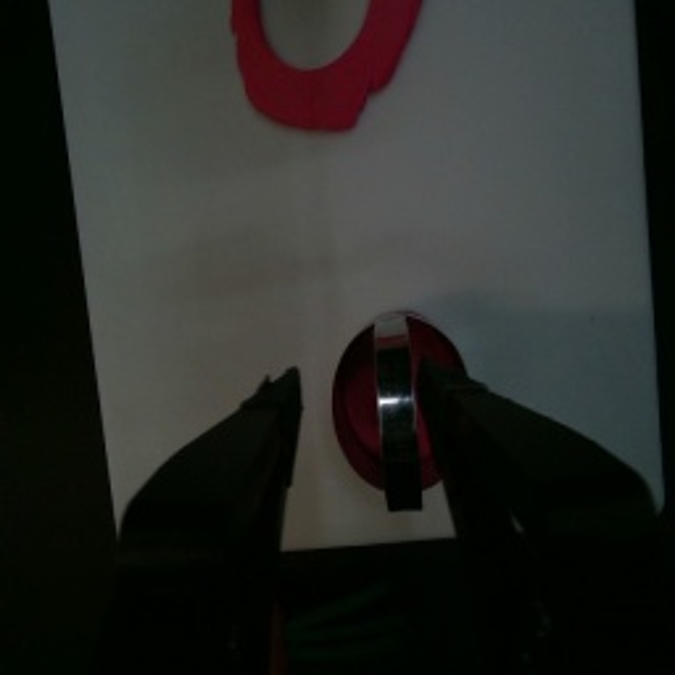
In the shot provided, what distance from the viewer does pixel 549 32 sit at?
163mm

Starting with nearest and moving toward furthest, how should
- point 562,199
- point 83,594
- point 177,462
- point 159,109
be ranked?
point 177,462
point 562,199
point 159,109
point 83,594

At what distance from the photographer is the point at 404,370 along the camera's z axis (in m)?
0.120

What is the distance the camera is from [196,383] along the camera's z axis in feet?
0.639

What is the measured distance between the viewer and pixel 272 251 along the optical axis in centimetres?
18.5

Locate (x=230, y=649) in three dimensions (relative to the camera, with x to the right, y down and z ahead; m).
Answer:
(-0.018, 0.041, 0.071)

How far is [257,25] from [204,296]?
0.092 meters

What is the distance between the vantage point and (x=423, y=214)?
0.175 metres

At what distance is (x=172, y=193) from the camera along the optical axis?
0.190 m

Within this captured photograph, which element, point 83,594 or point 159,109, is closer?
point 159,109

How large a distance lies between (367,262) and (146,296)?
10.6 centimetres

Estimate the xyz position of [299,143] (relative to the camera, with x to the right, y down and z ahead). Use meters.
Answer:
(-0.016, -0.064, 0.180)

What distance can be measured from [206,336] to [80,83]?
0.354 ft

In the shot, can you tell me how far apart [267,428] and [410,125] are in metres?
0.121

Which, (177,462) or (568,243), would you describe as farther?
(568,243)

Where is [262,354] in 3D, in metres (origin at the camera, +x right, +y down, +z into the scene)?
(-0.033, 0.006, 0.189)

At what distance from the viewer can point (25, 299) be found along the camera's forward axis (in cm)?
20.5

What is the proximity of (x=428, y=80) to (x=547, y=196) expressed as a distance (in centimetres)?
6.0

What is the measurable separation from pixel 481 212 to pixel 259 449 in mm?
126

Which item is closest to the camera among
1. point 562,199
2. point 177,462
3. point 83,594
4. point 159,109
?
point 177,462

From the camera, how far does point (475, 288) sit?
6.85 inches

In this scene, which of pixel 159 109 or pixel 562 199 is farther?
pixel 159 109

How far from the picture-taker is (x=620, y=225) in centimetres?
16.4
